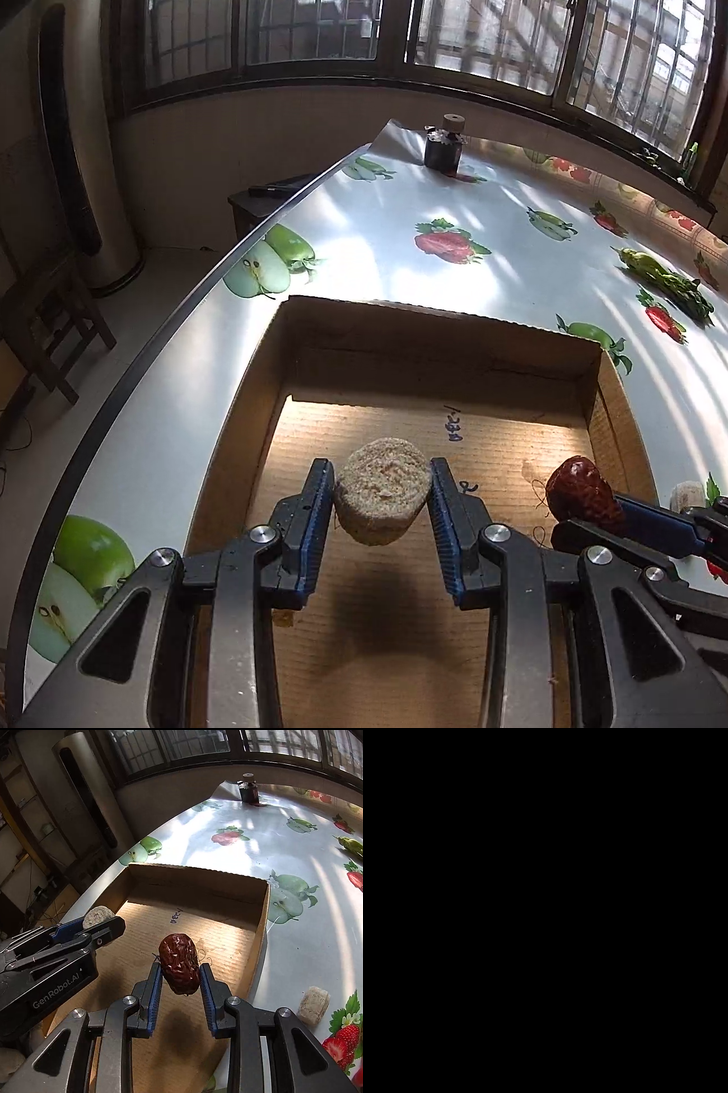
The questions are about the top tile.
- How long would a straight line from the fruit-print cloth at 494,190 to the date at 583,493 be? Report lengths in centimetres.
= 47.0
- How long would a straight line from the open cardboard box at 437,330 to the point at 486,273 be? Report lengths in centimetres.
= 13.1
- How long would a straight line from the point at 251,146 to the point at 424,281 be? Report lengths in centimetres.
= 128.3
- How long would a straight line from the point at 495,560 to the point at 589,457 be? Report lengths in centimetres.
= 14.7
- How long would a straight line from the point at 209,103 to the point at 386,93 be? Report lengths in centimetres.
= 72.2
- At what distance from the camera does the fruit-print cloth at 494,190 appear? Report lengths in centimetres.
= 44.3
